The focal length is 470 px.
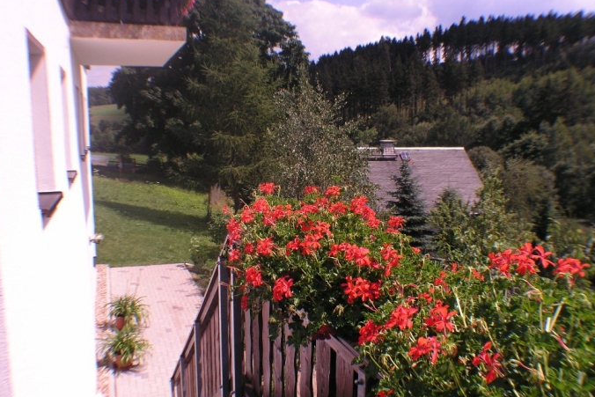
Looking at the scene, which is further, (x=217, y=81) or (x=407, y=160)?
(x=217, y=81)

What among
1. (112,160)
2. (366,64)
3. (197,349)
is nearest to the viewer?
(197,349)

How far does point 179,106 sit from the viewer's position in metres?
19.6

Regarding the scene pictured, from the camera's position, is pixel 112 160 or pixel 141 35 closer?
pixel 141 35

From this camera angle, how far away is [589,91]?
895 inches

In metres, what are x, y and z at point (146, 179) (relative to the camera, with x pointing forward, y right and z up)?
(24.13, -7.73, 0.99)

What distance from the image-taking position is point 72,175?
392 cm

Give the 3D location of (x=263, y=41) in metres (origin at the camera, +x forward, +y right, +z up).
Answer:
(23.20, -1.67, 7.70)

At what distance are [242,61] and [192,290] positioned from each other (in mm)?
9307

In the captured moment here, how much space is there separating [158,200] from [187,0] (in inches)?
716

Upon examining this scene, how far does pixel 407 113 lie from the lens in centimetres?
3735

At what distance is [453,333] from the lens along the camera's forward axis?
114cm

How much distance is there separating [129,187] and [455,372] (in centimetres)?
2280

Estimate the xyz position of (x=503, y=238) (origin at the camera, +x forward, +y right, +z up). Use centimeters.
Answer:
(652, 284, -56)

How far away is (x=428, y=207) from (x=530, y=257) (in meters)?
10.4

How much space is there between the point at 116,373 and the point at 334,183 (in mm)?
4676

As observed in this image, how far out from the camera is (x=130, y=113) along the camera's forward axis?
79.2 feet

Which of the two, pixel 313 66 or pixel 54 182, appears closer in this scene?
pixel 54 182

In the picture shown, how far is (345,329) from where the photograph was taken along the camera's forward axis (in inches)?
63.7

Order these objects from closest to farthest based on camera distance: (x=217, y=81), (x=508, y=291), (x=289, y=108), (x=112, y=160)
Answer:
(x=508, y=291) → (x=289, y=108) → (x=217, y=81) → (x=112, y=160)

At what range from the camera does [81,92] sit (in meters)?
5.85

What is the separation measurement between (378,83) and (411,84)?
3.19m

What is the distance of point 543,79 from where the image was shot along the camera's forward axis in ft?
83.7
